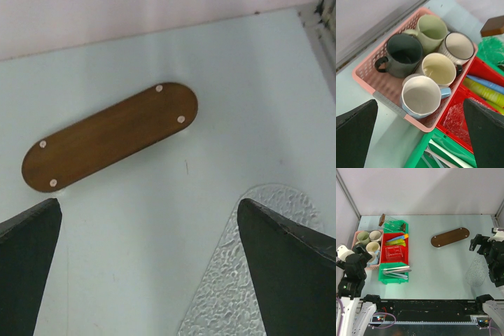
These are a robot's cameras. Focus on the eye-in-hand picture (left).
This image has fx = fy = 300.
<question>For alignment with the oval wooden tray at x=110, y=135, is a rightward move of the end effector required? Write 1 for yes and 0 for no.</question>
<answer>0</answer>
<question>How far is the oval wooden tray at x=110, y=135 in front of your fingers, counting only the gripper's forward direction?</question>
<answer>27 centimeters</answer>
